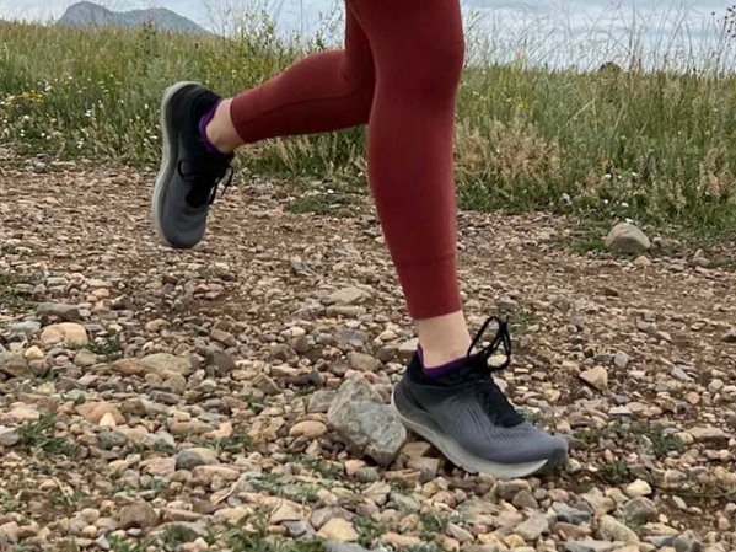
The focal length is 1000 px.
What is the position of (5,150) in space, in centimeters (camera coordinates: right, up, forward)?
(-188, 65, 517)

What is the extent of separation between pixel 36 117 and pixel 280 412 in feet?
13.6

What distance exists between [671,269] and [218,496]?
2341 millimetres

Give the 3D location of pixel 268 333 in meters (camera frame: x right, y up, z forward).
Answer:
(-0.26, -0.15, 2.61)

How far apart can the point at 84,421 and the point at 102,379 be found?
0.29 m

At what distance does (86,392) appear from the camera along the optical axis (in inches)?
84.4

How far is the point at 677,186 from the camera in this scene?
4184mm

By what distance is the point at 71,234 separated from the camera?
3.57m

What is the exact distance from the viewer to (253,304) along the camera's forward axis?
2.87 meters

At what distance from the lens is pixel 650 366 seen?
251cm

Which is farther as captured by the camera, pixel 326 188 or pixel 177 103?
pixel 326 188

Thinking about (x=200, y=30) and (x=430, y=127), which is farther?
(x=200, y=30)

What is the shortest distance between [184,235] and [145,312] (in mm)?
244

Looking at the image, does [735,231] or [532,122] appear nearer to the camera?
[735,231]

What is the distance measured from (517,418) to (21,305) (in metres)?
1.48

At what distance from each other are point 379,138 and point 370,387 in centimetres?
52

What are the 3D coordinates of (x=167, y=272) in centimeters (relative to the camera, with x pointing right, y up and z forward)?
(-63, 1, 313)

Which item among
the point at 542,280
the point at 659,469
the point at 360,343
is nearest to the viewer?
the point at 659,469

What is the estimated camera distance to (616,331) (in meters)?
2.77

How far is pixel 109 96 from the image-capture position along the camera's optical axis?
5.80 m

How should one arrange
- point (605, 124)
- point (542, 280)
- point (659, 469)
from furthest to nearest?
point (605, 124), point (542, 280), point (659, 469)

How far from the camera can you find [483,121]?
5.12 meters

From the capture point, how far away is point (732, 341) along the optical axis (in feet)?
9.08
